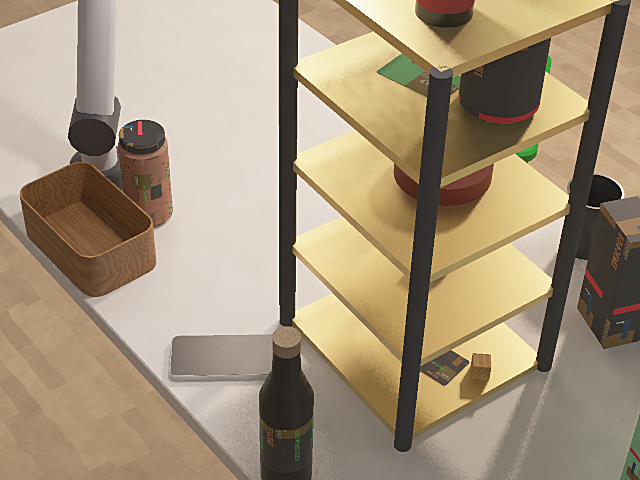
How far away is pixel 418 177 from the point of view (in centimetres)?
121.7

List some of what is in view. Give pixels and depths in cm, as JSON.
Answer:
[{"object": "jar", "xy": [146, 168], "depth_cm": 167.6}, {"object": "bottle", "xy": [286, 412], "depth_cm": 132.5}]

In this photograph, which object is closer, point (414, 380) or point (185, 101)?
point (414, 380)

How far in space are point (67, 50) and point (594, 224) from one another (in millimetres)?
942

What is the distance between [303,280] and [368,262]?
0.199 metres

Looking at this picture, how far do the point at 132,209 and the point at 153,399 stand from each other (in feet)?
3.604

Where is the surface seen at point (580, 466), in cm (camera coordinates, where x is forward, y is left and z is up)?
(145.8, -30.6, -26.6)

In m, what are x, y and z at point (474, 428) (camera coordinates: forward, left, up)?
(1.497, -0.187, -0.228)

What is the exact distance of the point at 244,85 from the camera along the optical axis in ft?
6.610

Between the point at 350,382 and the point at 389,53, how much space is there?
1.369ft

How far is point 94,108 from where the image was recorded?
5.625 feet

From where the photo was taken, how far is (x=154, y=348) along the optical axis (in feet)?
5.193

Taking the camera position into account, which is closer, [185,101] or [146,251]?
[146,251]

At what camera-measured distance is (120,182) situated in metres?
1.798

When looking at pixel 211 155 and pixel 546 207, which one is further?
pixel 211 155

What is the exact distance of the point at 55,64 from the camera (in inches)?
80.63

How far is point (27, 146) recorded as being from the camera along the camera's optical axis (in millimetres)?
1885

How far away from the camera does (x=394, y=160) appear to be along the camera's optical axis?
4.078ft
